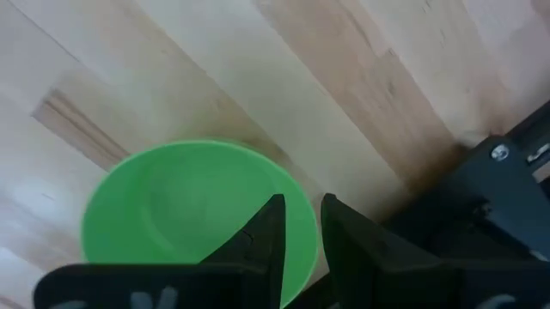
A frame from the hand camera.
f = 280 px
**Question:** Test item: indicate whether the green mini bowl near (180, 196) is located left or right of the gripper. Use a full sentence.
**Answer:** With the gripper as reference, the green mini bowl sits to the left.

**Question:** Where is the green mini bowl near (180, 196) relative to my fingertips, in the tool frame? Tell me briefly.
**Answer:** You'd move 0.071 m left, 0.030 m down and 0.061 m forward.

